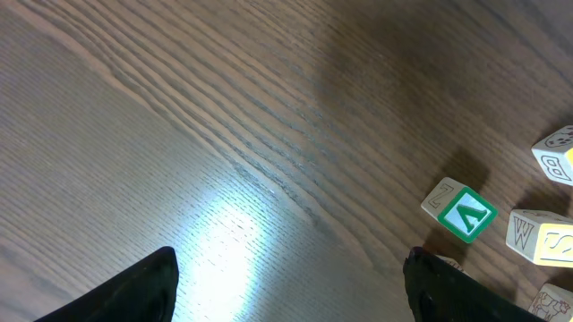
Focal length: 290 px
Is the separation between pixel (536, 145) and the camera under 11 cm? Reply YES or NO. NO.
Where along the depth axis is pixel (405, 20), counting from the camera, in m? Roughly 0.207 m from the viewpoint.
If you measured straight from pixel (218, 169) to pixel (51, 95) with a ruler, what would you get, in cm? 15.2 cm or so.
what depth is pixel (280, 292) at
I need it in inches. Around 9.8 in.
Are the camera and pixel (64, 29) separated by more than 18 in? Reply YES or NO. NO.
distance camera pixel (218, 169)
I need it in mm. It's about 236 mm away.
